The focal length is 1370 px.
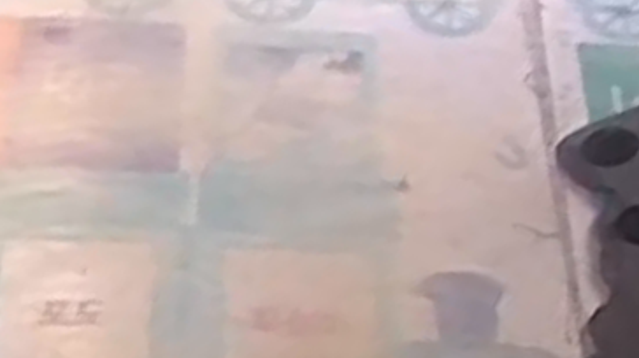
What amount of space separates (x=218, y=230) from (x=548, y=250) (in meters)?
0.137

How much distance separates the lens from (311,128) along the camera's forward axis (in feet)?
1.955

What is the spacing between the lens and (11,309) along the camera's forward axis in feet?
1.716

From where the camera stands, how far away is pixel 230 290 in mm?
541

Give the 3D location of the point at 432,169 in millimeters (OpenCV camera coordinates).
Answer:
(49, -4, 592)

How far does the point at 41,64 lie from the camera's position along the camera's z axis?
0.604 meters

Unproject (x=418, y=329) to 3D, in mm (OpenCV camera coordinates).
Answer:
(39, 59, 541)

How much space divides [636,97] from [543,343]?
160 millimetres

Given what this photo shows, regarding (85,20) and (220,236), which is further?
(85,20)

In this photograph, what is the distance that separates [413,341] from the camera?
53.6 centimetres

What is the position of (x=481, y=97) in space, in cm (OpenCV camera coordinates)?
(7.4, -3.7, 62.9)

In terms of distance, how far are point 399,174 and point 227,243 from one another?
0.270 feet

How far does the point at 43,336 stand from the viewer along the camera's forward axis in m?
0.519

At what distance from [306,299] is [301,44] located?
140 mm

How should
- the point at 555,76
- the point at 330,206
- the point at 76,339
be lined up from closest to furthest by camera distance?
the point at 76,339, the point at 330,206, the point at 555,76

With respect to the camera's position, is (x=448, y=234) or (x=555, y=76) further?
(x=555, y=76)

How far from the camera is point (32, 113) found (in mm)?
586

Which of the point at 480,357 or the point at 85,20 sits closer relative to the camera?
the point at 480,357

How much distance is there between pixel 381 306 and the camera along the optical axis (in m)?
0.546

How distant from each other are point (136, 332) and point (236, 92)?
13.3 cm

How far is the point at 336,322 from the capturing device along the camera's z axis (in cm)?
53.8

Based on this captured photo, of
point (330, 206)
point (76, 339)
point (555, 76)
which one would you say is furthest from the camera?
point (555, 76)

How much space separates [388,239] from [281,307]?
59 millimetres
